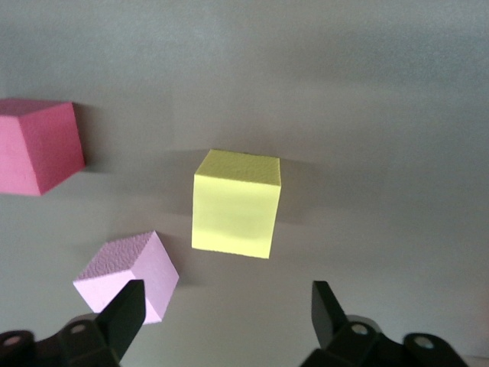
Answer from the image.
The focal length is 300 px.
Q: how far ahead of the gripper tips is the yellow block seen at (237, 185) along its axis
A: 4.6 cm
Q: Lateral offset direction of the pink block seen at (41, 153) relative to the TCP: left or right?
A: left
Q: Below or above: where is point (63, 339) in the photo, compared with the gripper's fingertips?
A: below
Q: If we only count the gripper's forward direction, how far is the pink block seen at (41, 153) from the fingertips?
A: 6.1 cm
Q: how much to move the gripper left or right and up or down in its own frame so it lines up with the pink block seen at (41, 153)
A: left 14.3 cm, then up 8.2 cm
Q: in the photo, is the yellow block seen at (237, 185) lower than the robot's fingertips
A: no
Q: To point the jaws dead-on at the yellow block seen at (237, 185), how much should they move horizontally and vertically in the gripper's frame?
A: right 0.4 cm, then up 5.9 cm
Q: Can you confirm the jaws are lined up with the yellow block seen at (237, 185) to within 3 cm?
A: no
